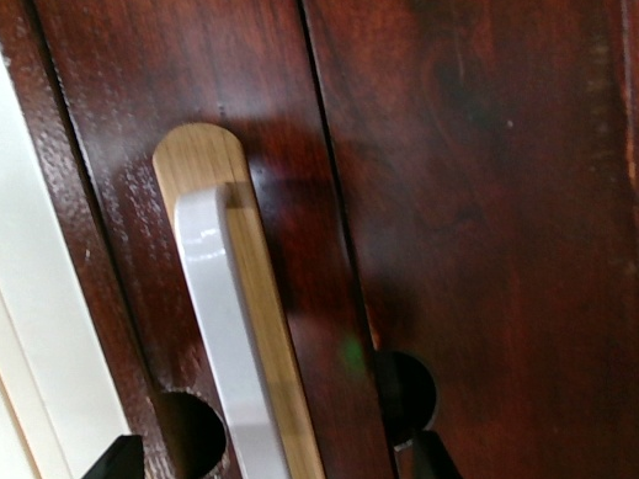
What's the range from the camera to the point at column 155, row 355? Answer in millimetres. 172 mm
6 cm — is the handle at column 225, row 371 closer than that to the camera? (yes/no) no
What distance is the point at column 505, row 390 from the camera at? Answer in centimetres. 17.9 cm
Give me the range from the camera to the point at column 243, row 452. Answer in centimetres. 14.5 cm
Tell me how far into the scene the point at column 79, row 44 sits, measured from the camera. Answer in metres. 0.150 m
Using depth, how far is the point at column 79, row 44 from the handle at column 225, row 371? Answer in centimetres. 11.1 cm
